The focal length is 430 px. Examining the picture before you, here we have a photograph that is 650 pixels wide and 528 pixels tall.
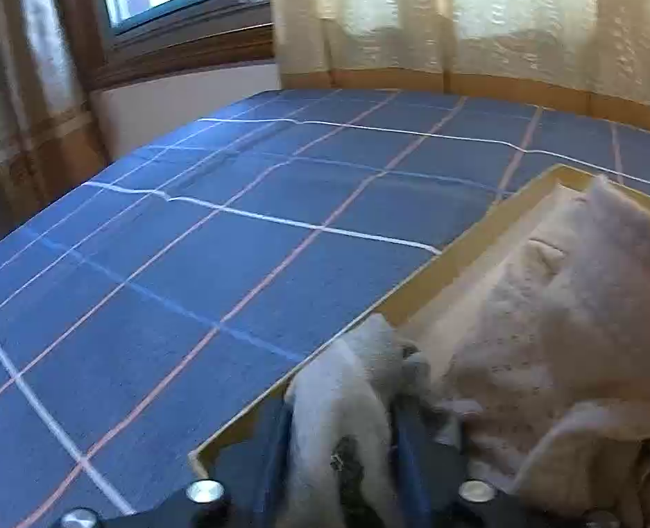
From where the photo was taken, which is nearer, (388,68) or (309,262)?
(309,262)

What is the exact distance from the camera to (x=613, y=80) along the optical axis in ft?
1.17

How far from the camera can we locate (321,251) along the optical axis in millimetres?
242

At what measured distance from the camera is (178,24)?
31.05 inches

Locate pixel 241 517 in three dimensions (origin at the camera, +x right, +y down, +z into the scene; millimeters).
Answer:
(-16, 47, 68)

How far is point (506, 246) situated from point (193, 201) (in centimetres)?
23.5

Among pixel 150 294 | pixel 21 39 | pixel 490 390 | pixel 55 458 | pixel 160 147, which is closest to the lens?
pixel 490 390

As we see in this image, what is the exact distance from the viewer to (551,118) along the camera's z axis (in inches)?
15.59

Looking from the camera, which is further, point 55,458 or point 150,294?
point 150,294

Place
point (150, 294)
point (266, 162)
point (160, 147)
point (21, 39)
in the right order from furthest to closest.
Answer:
point (21, 39) > point (160, 147) > point (266, 162) > point (150, 294)

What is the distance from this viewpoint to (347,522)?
88 mm

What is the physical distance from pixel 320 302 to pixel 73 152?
117.8 centimetres

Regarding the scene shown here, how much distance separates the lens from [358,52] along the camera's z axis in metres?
0.53

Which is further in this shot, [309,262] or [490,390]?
[309,262]

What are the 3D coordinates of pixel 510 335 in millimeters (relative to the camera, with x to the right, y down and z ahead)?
(47, 17, 99)

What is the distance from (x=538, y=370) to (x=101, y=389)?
7.22 inches

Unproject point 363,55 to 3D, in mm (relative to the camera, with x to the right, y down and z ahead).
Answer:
(50, -285, 531)

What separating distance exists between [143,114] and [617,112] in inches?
38.76

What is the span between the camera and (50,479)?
0.448 ft

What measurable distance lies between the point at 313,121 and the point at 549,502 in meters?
0.44

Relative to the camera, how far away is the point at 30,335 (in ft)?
0.72

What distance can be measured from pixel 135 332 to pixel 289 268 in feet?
0.30

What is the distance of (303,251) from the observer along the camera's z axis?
0.802ft
